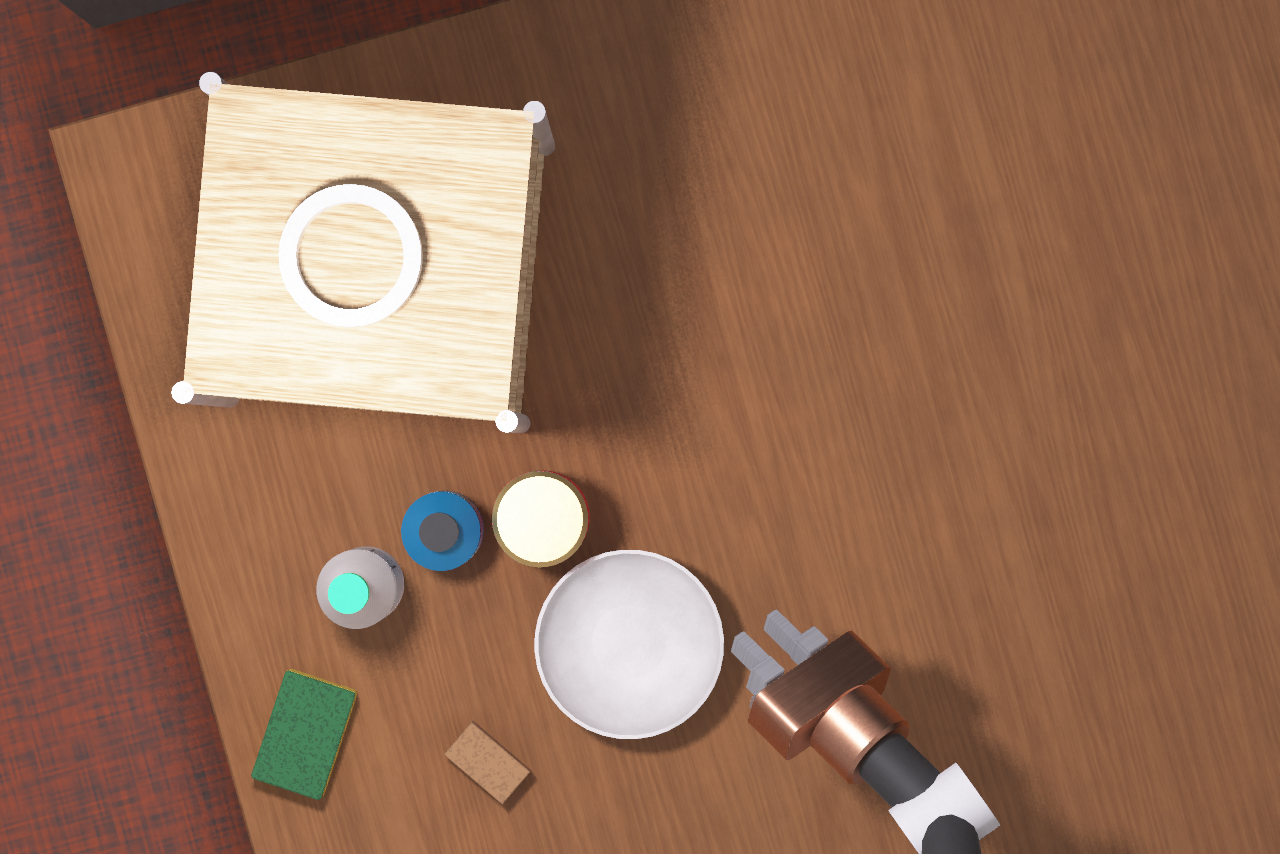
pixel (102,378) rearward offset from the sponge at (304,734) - 2.6 ft
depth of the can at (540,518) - 11.7 ft
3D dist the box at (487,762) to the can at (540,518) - 0.7 ft
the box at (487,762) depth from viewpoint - 12.0 ft
